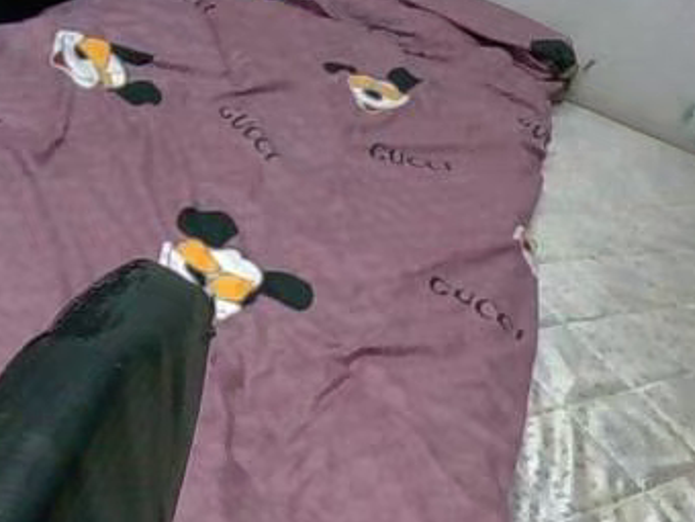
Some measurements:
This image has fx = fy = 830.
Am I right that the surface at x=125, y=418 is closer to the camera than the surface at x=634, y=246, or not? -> Yes
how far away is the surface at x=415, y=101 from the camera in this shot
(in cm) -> The surface at x=415, y=101 sits about 102cm away.
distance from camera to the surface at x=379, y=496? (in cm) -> Roughly 51cm from the viewpoint.
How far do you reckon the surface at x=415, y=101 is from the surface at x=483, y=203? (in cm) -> Close to 21cm.
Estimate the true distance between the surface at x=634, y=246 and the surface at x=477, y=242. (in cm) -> roughly 27cm
